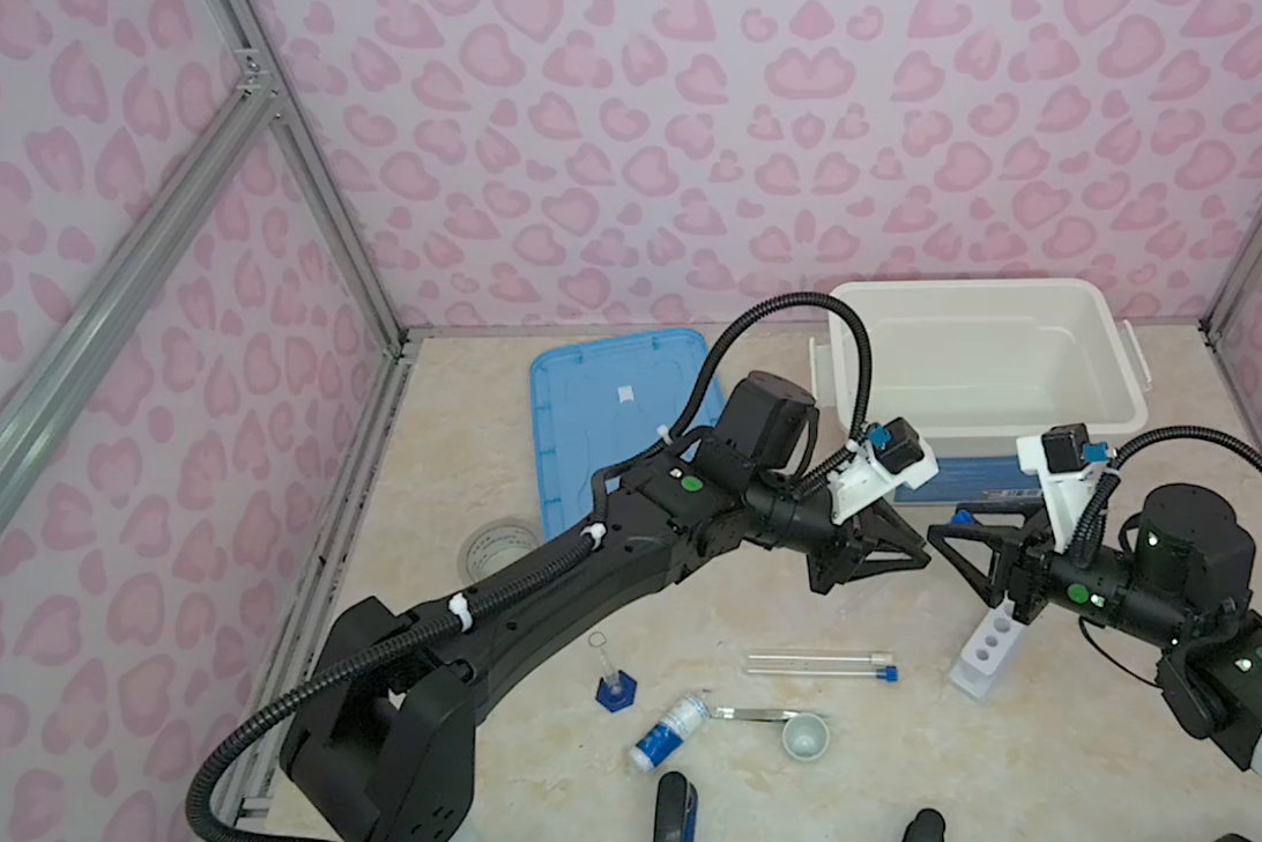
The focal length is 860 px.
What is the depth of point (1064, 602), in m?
0.657
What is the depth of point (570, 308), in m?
1.242
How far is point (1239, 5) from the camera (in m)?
0.924
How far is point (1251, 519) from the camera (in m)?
1.026
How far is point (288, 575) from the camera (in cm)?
102.0
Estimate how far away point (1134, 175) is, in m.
1.083
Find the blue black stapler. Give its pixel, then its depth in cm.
(674, 834), 76.6 cm
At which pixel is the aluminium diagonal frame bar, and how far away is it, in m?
(250, 112), 0.891 m
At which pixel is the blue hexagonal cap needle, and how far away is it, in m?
(614, 691), 0.894 m
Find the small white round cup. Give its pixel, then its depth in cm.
(806, 737), 85.6 cm
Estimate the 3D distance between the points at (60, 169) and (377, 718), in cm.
55.4
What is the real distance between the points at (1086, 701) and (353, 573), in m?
0.822
